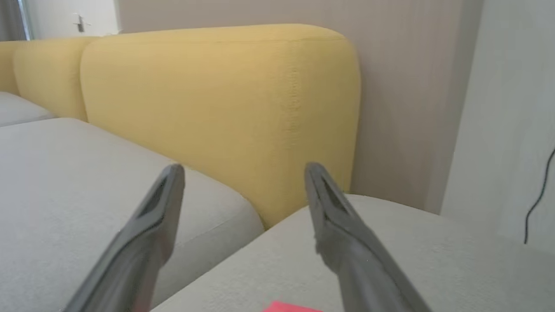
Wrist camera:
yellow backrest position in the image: <217, 109>
